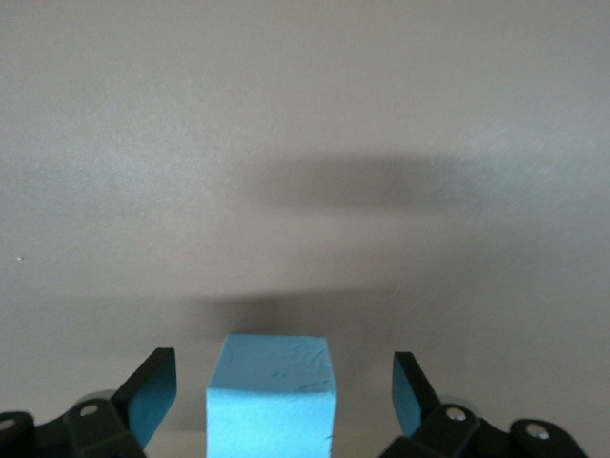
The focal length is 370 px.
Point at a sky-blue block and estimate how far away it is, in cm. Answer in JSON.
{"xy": [272, 388], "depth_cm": 16.4}
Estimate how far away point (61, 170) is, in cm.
20.0
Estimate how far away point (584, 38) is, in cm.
20.1
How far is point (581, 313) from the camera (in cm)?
22.4
